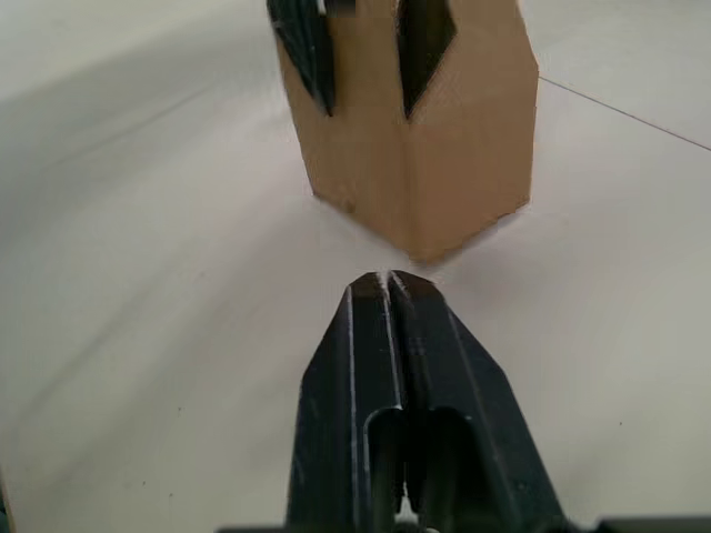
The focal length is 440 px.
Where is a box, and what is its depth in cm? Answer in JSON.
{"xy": [411, 93], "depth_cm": 15.1}
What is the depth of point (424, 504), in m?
0.064
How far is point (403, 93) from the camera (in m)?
0.150
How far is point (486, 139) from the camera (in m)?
0.176
